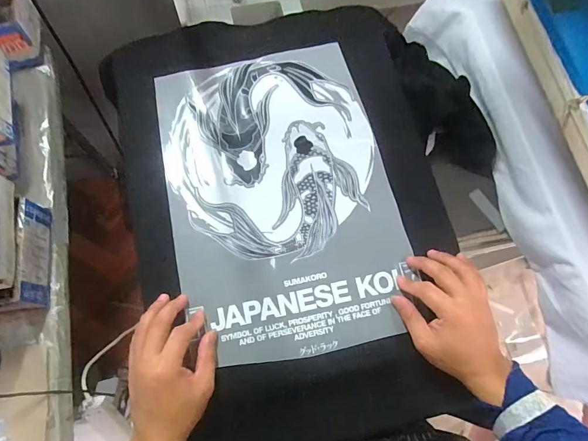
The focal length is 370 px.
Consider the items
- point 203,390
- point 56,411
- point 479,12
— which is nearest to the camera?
point 203,390

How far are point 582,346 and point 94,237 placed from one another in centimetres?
138.6

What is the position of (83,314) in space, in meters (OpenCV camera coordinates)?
(-0.716, 0.321, 1.246)

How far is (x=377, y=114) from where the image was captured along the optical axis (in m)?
0.55

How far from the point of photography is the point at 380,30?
1.979 ft

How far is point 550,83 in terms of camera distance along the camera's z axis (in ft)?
1.54

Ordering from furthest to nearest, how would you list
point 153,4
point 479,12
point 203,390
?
point 153,4, point 479,12, point 203,390

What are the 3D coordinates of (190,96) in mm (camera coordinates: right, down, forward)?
(-147, -176, 533)

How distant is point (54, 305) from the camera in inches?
22.53

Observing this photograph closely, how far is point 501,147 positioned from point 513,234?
13.8cm

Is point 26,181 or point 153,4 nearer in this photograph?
point 26,181

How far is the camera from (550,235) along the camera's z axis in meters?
0.52

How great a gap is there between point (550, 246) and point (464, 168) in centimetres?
17.1

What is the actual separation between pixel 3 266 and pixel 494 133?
0.74m

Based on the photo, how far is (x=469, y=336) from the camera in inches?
15.53

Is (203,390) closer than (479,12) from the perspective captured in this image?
Yes

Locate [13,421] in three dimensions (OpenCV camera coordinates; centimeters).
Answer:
(-40.1, 28.7, 51.6)

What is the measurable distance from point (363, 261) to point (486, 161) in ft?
0.98

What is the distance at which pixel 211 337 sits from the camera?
421mm

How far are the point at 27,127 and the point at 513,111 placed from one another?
79.9 centimetres

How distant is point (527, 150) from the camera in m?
0.54

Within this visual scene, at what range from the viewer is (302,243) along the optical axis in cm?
47.5
